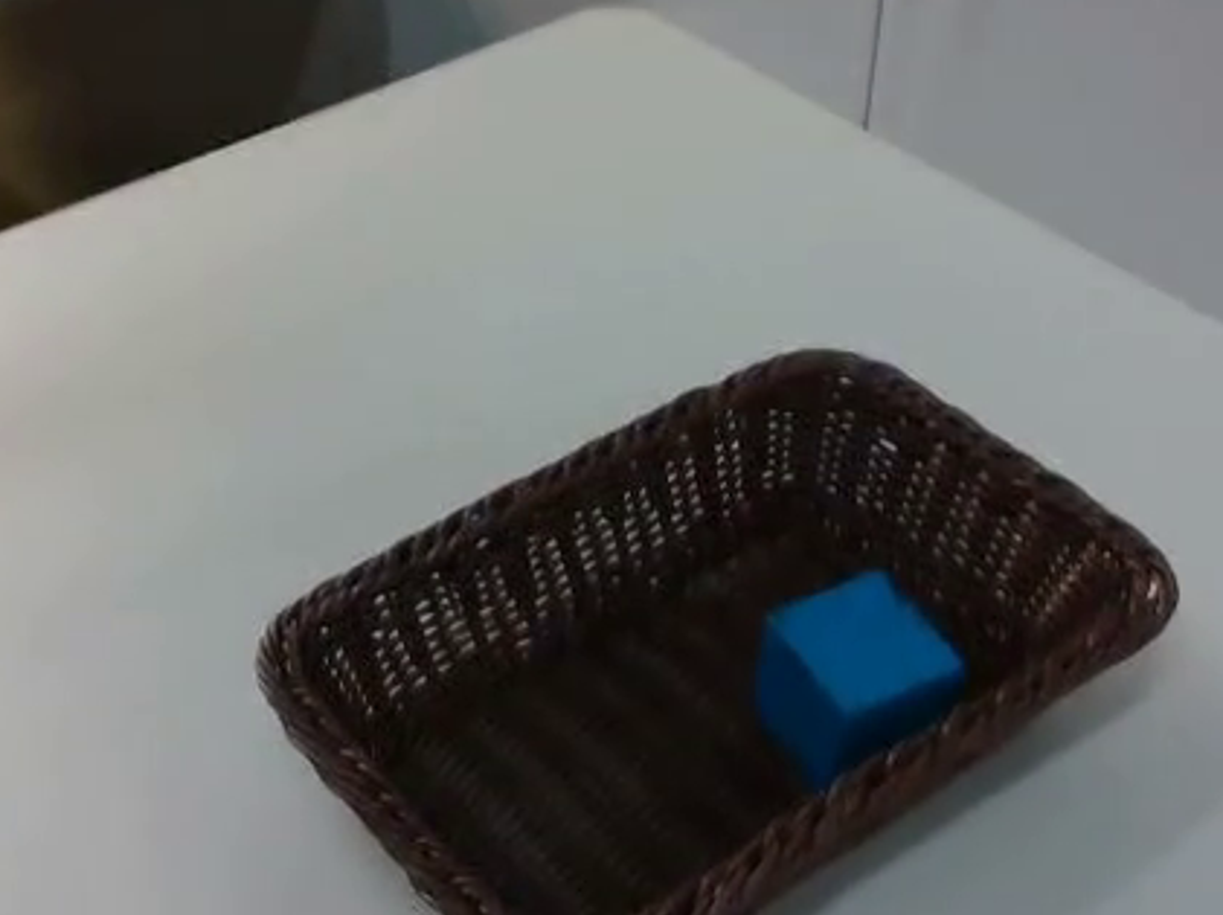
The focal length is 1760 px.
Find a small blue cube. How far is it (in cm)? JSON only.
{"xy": [852, 678], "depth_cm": 59.6}
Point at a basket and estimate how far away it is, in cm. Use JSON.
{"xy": [524, 686], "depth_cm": 67.4}
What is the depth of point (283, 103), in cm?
154.0
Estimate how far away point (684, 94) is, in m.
1.02
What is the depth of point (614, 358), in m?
0.84
